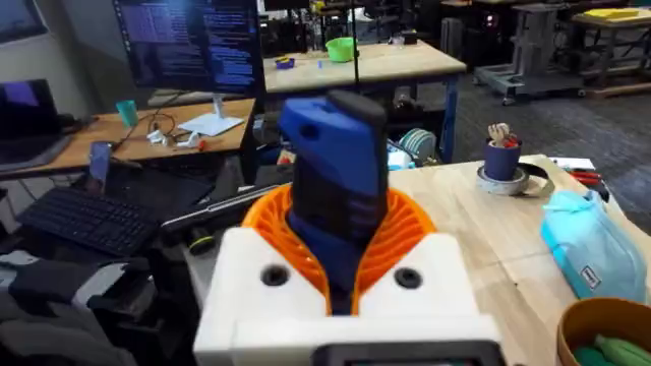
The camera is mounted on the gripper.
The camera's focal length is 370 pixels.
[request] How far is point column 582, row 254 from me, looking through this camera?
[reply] 0.54 m
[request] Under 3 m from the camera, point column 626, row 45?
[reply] no
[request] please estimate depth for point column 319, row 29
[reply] 3.46 m
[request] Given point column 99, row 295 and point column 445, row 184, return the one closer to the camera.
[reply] point column 99, row 295
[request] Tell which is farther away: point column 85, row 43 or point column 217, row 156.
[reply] point column 85, row 43
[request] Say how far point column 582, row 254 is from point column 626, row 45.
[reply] 4.48 m
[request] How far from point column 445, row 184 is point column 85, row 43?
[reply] 2.82 m
